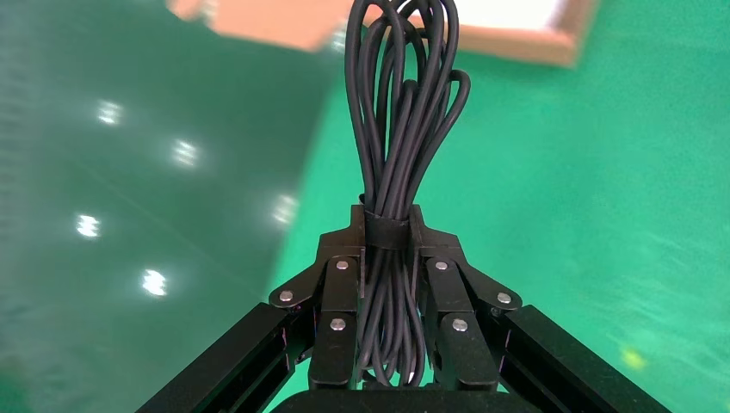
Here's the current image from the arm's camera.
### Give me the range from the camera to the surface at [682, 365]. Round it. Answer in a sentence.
That's 26 cm.

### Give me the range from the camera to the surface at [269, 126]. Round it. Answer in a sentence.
That's 42 cm.

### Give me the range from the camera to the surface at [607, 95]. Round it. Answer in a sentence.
That's 27 cm.

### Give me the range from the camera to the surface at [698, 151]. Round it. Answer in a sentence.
That's 25 cm.

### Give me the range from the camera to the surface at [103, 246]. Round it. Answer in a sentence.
That's 60 cm.

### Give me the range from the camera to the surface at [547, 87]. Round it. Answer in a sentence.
That's 29 cm.

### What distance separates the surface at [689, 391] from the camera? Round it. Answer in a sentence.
The camera is 26 cm from the surface at [689, 391].

